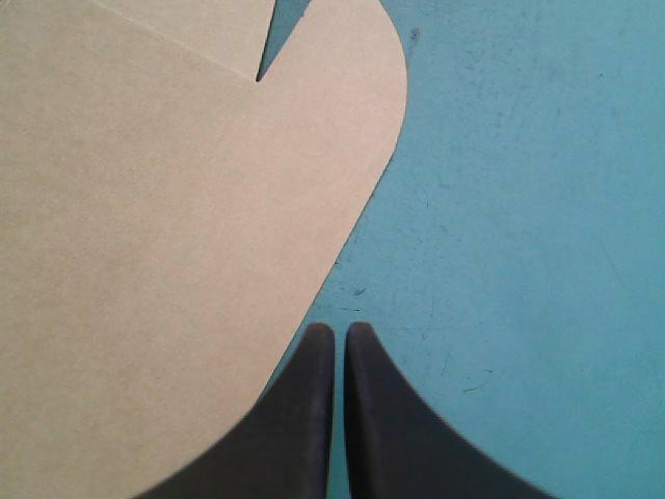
**distance from camera to the spot at (253,48)?**
Somewhere near 34.5 centimetres.

**distance from camera to the teal-green-covered worktop at (520,261)?**
Somewhere near 32.2 centimetres.

**distance from camera to the brown cut-board box at (157,261)?**
Somewhere near 29.3 centimetres.

**distance from camera to the spot at (102,147)?**
Somewhere near 31.1 centimetres.

